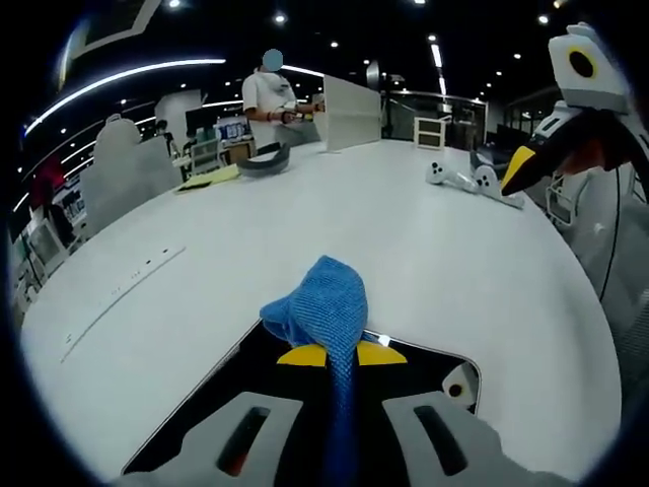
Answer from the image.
Roughly how far is the spot at pixel column 296, row 228 from the cloth at column 322, row 309 in the actual scene?

Straight line: 18.5 cm.

Give me the range from the camera to the cloth at column 322, row 309.

That's 11.3 cm.

Estimate how far from the lens the spot at pixel column 469, row 337 is.

Depth: 12.9 cm.

How far into the scene is the spot at pixel column 239, row 105, counting from the camera?

About 456.7 cm.

Does the spot at pixel column 156, row 194 lie beyond 200 cm of the camera? Return a boolean.

False

Which one is closer to the lens, the spot at pixel column 254, row 241 or the spot at pixel column 473, row 183, in this image?

The nearer one is the spot at pixel column 254, row 241.

